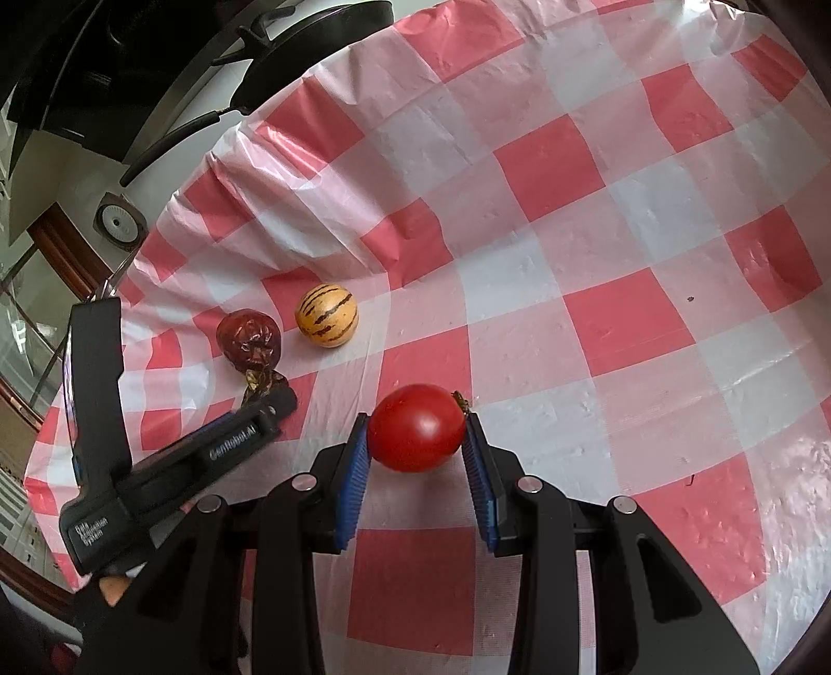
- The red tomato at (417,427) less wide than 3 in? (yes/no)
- Yes
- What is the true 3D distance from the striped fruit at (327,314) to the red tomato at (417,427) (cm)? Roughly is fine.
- 13 cm
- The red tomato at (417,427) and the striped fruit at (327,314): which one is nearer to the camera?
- The red tomato
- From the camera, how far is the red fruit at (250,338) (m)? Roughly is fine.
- 0.23 m
